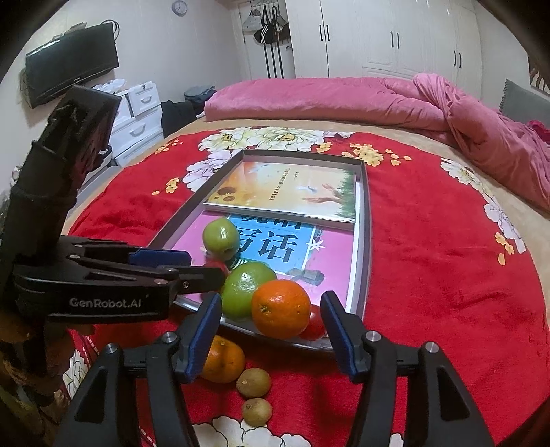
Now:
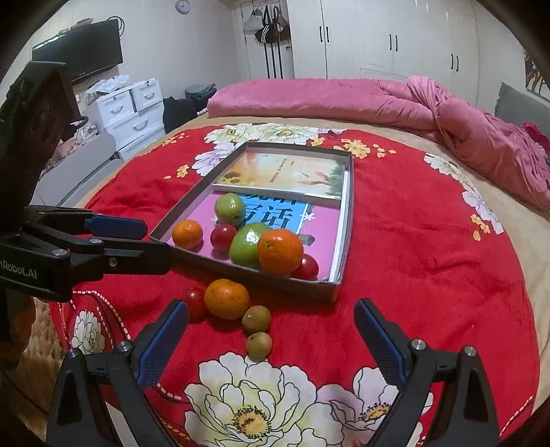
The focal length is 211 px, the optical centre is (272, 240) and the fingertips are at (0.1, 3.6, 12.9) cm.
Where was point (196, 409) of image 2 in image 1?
out of view
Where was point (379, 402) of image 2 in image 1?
out of view
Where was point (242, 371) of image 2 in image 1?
[239, 436]
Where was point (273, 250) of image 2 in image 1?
[270, 316]
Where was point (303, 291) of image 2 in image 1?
[309, 353]
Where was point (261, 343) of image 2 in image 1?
[258, 415]
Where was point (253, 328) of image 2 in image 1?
[249, 395]
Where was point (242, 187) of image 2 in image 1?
[237, 207]
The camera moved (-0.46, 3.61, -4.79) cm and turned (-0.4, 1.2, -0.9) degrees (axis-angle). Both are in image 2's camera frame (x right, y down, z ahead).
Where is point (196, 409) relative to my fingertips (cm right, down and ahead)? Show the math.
Same point in image 1: out of view, so can't triangulate
Depth by eye ≈ 12.8 cm
Right of the camera ≈ -6.5 cm
Down from the camera ≈ 14.4 cm
Offset = (right, down, depth) - fingertips = (-6.5, 14.4, 12.8) - (0.1, 3.6, 12.9) = (-6.6, 10.8, -0.1) cm
Is that point where the fingertips would close? no
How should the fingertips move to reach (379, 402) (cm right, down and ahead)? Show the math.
Same point in image 1: out of view, so can't triangulate
Depth by eye ≈ 11.3 cm
Right of the camera ≈ 8.3 cm
Down from the camera ≈ 12.7 cm
Offset = (right, down, depth) - fingertips = (8.3, 12.7, 11.3) - (0.1, 3.6, 12.9) = (8.2, 9.1, -1.6) cm
Is that point where the fingertips would close? no
